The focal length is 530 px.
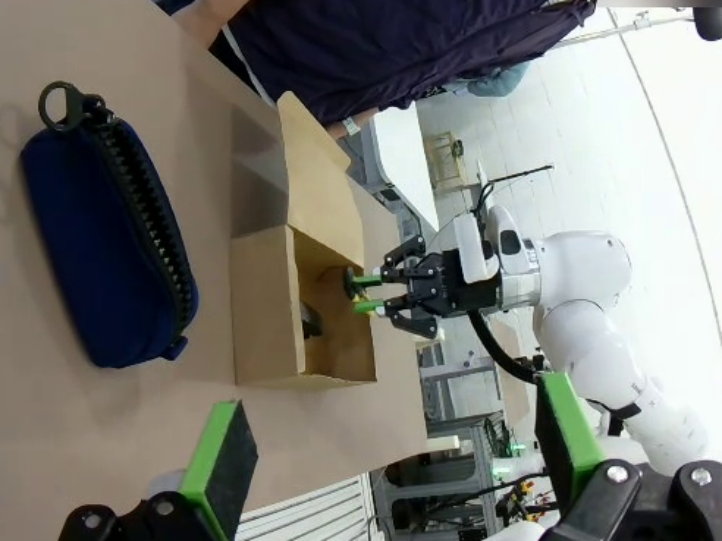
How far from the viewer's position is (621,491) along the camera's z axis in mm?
88

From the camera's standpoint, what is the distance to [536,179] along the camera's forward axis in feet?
14.556

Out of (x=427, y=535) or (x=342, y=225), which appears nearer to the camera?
(x=342, y=225)

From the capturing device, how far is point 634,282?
3.880m

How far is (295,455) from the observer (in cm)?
68.7

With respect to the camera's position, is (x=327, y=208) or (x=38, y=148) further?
(x=327, y=208)

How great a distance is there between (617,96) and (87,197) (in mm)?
4871

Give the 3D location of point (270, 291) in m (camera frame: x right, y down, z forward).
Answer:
(-0.106, 0.024, 0.616)

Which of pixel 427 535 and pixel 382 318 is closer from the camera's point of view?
pixel 382 318

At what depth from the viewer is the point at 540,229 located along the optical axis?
4333 mm

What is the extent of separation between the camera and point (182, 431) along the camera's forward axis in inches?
19.82

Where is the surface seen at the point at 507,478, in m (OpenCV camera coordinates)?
(0.714, 1.043, 2.439)

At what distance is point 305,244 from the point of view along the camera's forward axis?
704 millimetres

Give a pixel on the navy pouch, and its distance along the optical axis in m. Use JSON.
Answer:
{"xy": [106, 247], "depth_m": 0.393}

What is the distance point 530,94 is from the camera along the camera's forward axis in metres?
4.669

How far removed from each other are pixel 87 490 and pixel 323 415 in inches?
17.69

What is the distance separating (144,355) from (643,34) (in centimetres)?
529.3

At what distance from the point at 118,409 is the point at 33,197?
0.199 metres
